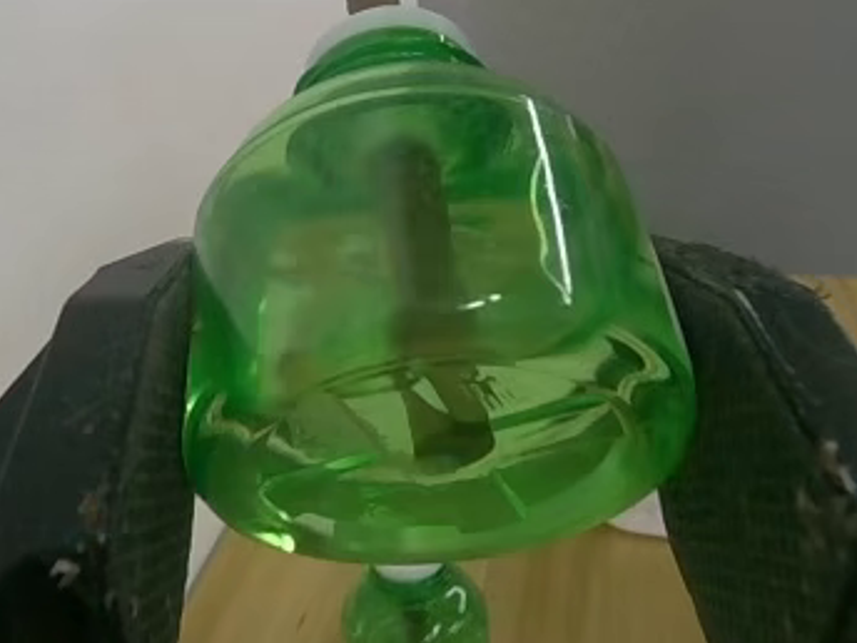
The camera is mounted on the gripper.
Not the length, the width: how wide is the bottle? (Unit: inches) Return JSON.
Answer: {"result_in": 1.5}
